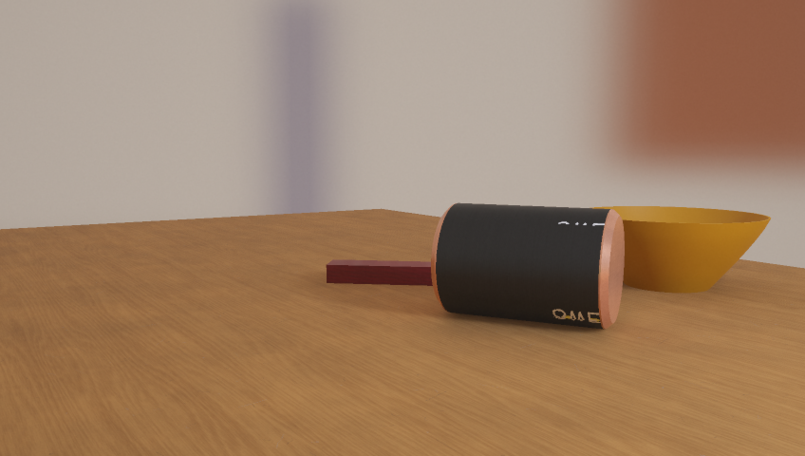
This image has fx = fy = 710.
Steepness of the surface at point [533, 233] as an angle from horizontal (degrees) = 51
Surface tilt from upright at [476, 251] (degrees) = 17
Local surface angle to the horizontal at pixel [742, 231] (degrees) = 63
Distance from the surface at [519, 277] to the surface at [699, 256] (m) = 0.176
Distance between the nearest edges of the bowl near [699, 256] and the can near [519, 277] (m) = 0.058
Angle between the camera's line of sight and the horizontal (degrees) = 7
